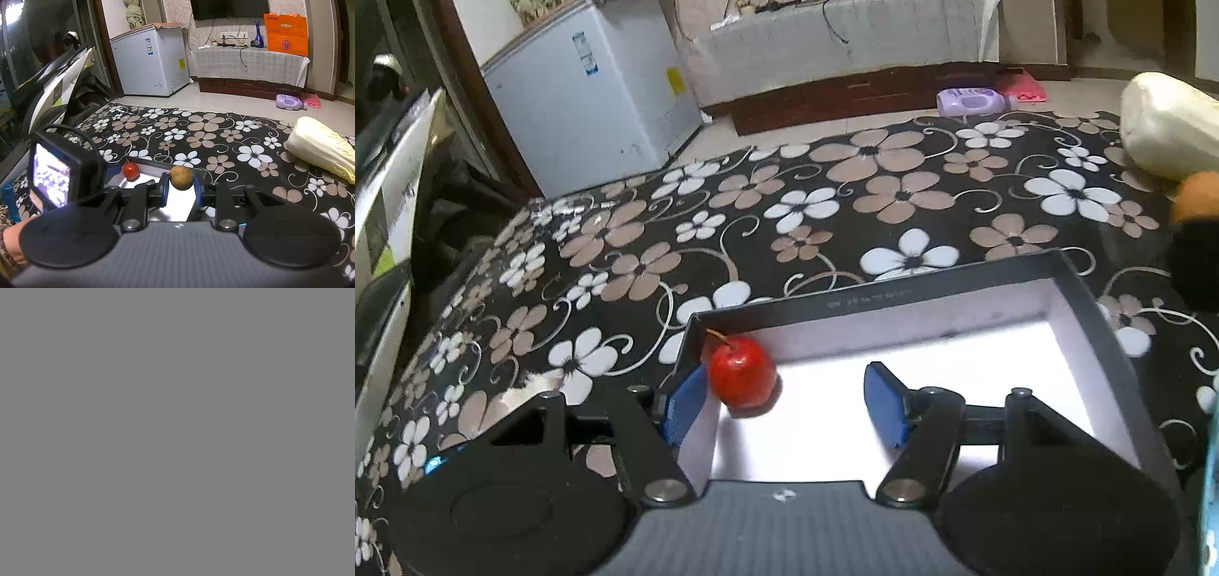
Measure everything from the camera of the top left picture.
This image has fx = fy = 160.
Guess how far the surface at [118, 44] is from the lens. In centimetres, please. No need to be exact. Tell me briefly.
I'd estimate 177 centimetres.
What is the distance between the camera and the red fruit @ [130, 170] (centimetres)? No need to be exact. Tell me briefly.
I'd say 31 centimetres.
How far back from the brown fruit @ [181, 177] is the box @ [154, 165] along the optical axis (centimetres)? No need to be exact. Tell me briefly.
17 centimetres behind.
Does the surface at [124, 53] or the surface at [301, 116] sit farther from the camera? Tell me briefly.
It would be the surface at [124, 53].
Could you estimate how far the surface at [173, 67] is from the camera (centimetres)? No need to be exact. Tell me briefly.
Maybe 186 centimetres.
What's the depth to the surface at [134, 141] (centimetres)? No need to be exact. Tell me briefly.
Close to 44 centimetres.
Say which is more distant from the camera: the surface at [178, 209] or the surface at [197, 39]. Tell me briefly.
The surface at [197, 39] sits farther back.
